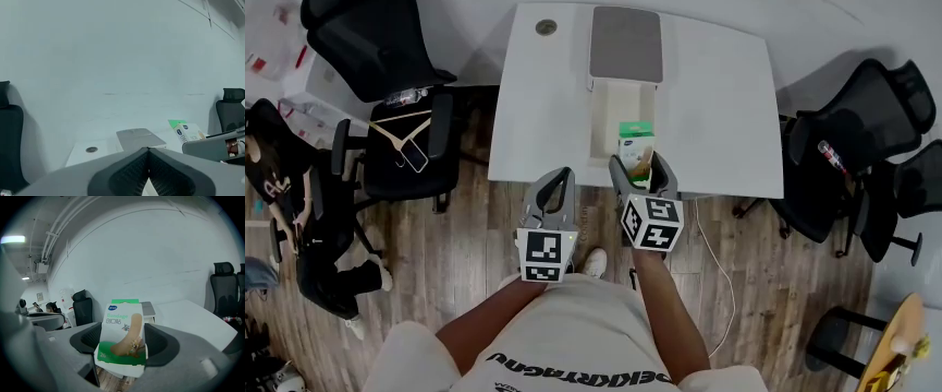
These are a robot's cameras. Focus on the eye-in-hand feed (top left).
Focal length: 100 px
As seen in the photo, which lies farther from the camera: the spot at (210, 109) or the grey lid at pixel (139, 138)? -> The spot at (210, 109) lies farther out.
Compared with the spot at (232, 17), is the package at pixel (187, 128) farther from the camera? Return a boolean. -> False
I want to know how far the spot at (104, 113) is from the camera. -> I'd say 705 millimeters.
